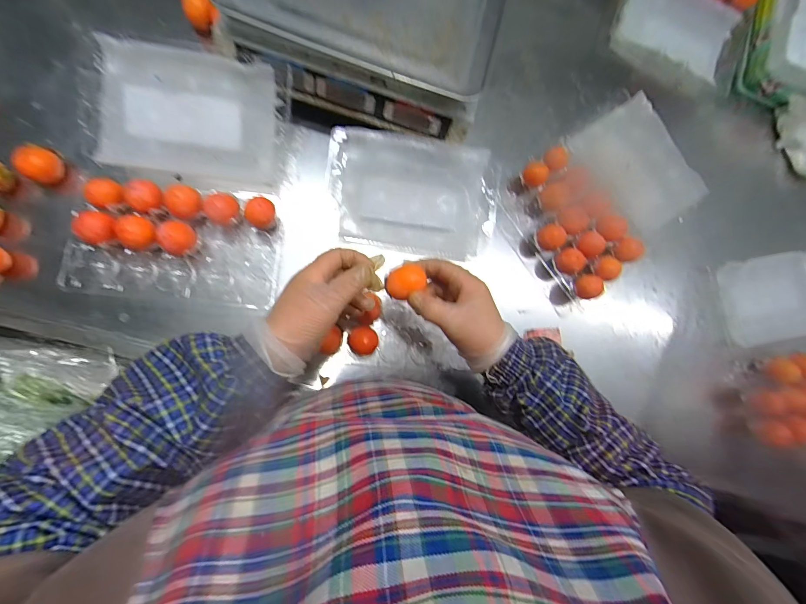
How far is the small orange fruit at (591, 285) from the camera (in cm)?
49.7
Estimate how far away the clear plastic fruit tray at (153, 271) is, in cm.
43.0
